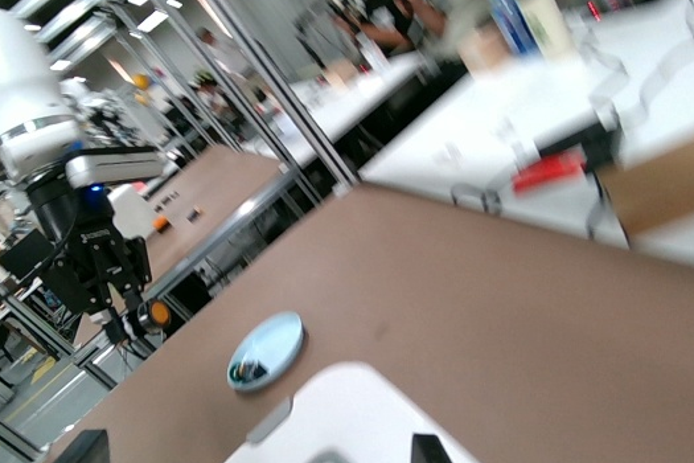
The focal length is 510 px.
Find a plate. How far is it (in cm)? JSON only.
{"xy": [262, 357], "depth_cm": 97.3}
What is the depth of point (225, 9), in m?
1.233
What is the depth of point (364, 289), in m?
0.960
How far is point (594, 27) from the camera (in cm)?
118.5
